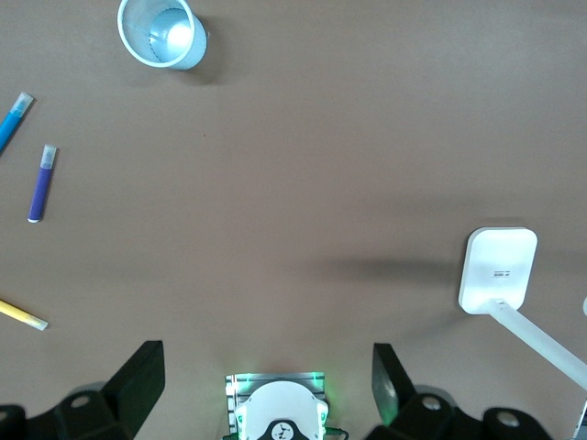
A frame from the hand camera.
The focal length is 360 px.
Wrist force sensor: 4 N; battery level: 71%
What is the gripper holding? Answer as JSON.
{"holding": null}

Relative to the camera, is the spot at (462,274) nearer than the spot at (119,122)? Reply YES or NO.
NO

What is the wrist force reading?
4 N

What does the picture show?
A robot gripper's two dark fingers are open over a plain surface with a light blue cup, some markers and a white device with a long arm.

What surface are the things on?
A plain greyish-brown surface

